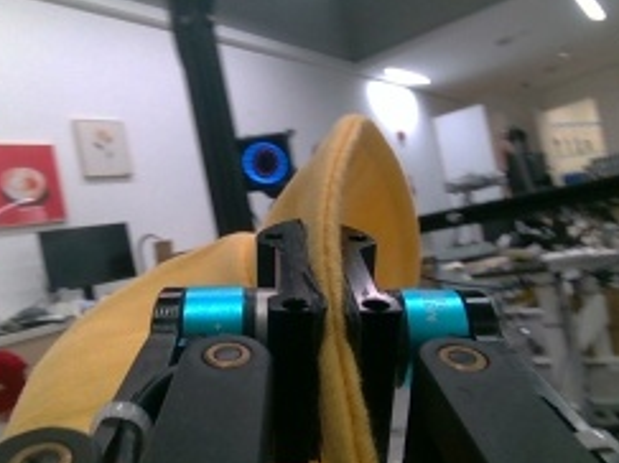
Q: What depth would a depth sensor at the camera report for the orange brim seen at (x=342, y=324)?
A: The depth is 0.09 m.
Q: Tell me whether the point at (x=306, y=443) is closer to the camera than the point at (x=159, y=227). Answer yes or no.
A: yes
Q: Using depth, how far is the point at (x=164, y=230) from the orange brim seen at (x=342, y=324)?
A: Looks like 4.10 m.
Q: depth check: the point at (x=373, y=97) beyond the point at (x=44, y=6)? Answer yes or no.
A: yes
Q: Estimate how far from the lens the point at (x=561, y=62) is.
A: That's 5.89 m.
